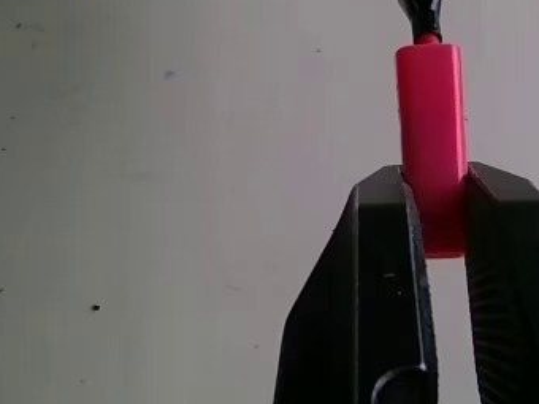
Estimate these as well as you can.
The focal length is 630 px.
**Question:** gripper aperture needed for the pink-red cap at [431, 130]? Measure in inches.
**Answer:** It measures about 0.4in.

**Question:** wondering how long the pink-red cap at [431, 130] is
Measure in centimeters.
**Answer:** Around 3.4cm long.

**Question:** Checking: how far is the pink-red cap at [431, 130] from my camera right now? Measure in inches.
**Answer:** I'd estimate 3.8in.

